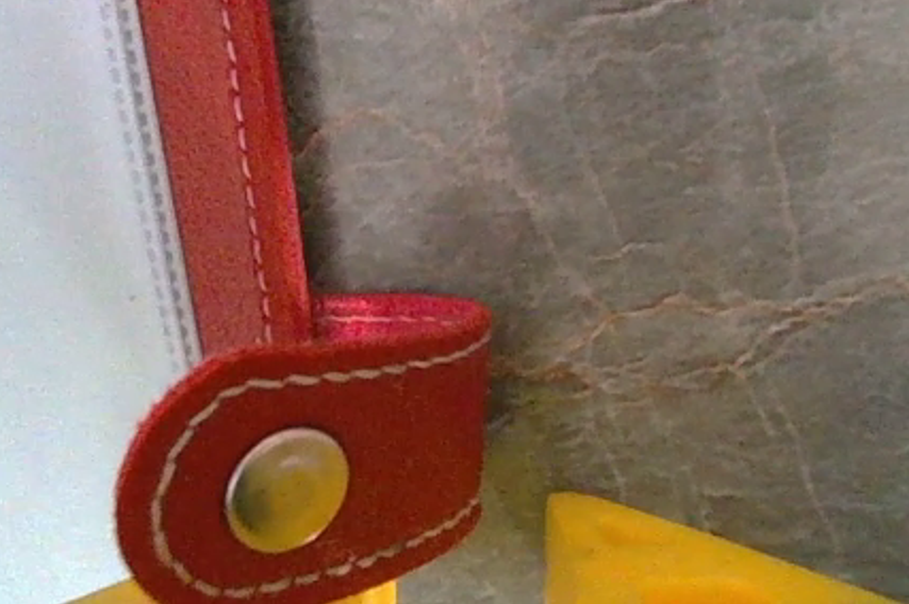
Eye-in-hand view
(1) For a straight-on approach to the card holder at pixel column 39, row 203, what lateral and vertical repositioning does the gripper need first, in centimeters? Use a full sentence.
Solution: Pointing the fingers straight at the card holder at pixel column 39, row 203 calls for a shift of 4.6 cm to the left and 3.5 cm up.
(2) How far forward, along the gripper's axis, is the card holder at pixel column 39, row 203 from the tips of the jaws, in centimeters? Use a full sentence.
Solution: The forward distance from the fingertips along the gripper's pointing direction to the card holder at pixel column 39, row 203 is 1.2 cm.
